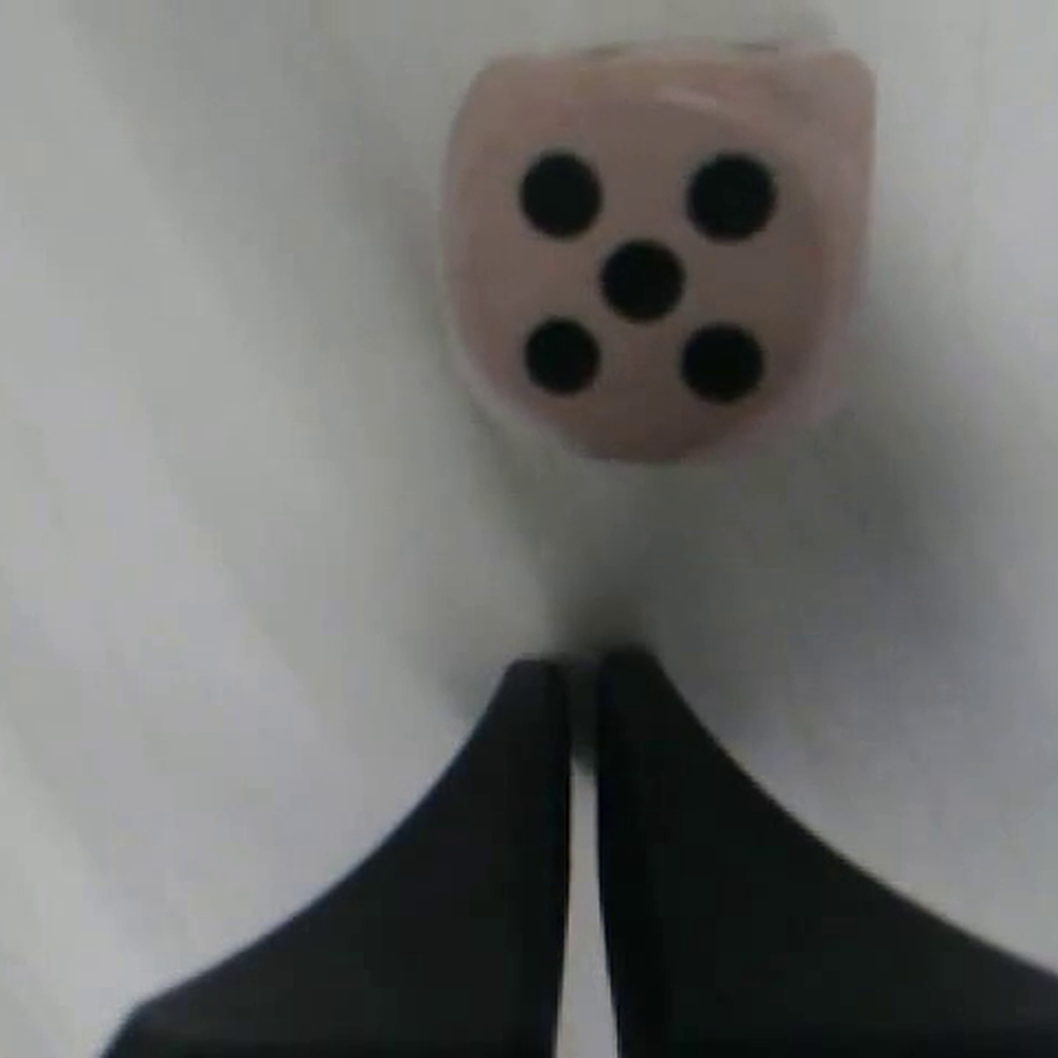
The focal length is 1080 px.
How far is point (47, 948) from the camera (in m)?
0.161
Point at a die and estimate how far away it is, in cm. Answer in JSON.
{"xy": [655, 208], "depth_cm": 7.7}
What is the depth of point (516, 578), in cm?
12.2
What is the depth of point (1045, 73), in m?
0.093
